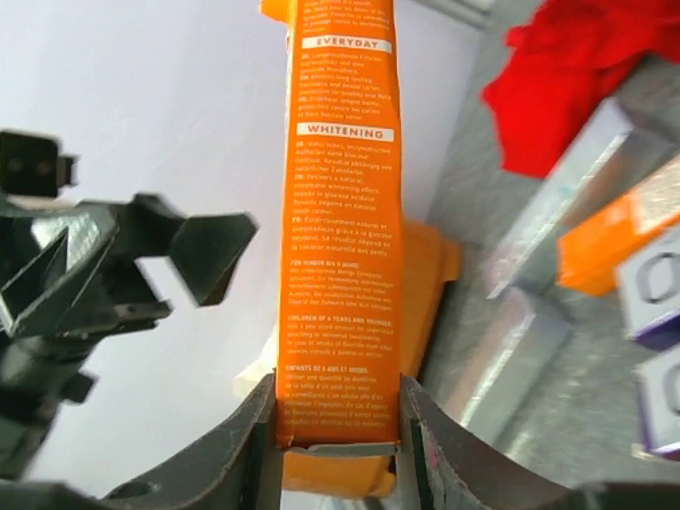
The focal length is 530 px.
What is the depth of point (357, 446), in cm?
12.2
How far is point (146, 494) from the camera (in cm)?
6.9
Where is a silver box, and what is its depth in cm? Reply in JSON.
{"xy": [612, 153], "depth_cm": 34.2}
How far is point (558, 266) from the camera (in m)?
0.41
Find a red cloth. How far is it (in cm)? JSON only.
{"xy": [588, 36], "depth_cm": 38.6}
